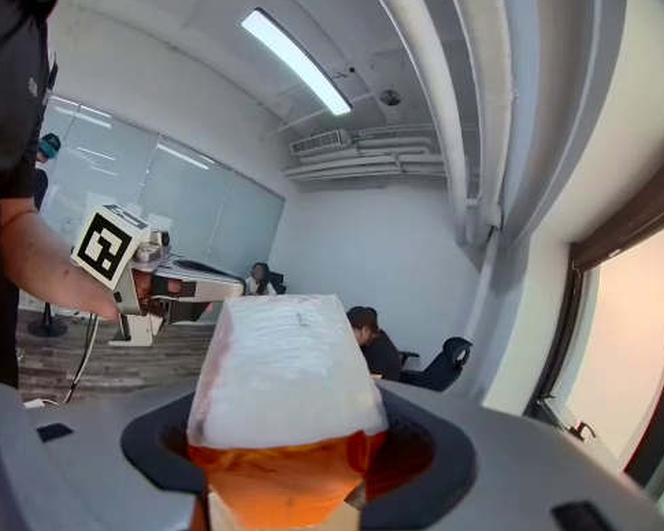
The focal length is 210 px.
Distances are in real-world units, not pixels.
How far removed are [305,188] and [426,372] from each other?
3280 mm

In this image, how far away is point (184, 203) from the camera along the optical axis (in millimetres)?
2232

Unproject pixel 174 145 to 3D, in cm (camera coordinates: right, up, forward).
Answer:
(-192.2, 157.4, 196.5)

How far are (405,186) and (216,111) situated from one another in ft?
9.16

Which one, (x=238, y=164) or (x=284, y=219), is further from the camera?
(x=284, y=219)

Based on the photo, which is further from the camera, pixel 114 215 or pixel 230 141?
pixel 230 141

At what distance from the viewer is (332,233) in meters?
3.10

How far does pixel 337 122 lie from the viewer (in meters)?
2.69

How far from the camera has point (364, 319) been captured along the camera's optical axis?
1277mm

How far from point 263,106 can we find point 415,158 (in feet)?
6.93

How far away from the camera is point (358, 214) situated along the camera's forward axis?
2.95 metres

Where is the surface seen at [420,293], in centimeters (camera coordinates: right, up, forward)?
(103.0, -31.3, 232.7)

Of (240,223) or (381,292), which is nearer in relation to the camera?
(381,292)

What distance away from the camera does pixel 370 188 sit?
9.627 feet

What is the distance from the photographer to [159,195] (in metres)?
1.96

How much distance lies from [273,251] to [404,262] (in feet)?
7.17

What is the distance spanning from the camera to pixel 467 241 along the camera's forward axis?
216.3 centimetres
